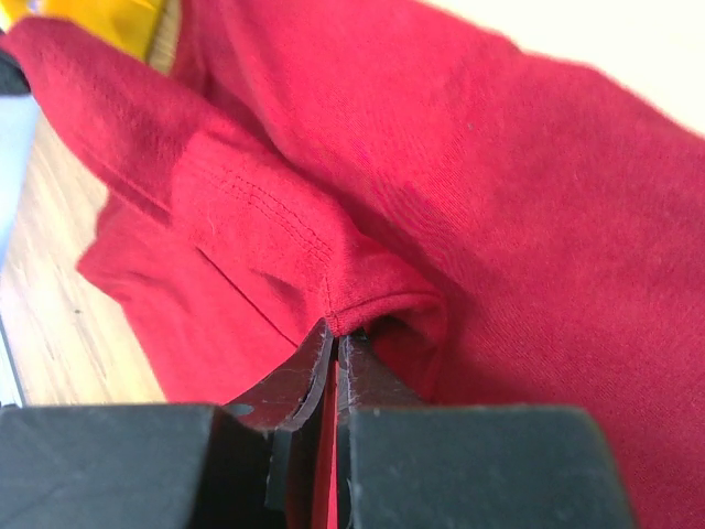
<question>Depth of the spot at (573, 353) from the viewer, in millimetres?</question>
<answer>The depth is 120 millimetres.</answer>
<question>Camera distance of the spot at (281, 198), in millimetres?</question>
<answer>Maybe 157 millimetres.</answer>
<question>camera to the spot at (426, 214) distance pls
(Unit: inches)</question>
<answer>I'd say 5.9 inches.</answer>
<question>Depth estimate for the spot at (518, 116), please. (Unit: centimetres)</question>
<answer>The camera is 13.0 centimetres from the spot at (518, 116).</answer>
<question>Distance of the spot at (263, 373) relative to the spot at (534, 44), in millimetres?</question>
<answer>It's about 160 millimetres.</answer>
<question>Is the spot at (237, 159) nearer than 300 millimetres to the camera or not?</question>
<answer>Yes.</answer>
